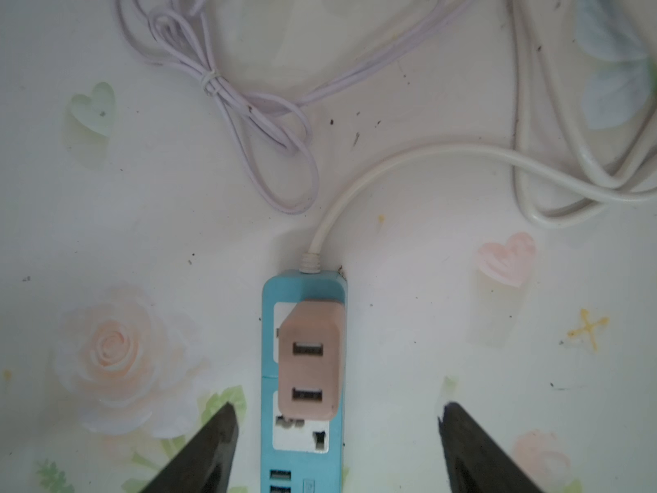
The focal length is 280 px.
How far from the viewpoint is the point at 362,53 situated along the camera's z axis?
0.185 m

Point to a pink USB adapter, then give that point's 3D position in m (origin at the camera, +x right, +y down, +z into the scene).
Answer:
(311, 362), at (-0.007, 0.046, 0.115)

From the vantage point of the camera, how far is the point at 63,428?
215 millimetres

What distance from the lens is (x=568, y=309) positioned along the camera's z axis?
173 mm

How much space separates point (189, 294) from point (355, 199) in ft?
0.441

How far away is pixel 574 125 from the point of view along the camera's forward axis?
0.530 feet

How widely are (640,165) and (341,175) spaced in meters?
0.186

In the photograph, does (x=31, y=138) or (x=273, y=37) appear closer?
(x=273, y=37)

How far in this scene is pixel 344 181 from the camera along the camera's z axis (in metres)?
0.188

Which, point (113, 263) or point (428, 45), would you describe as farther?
point (113, 263)

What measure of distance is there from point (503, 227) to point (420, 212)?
0.055 m

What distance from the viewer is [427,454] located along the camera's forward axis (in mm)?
184

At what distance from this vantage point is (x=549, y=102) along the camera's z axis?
17.0cm

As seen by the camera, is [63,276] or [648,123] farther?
[63,276]

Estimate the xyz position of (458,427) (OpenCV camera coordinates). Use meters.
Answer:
(0.039, 0.050, 0.078)

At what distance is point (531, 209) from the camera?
170 millimetres

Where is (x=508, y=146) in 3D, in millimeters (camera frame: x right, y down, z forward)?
(116, -60, 175)

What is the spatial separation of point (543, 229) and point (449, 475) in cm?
15.6
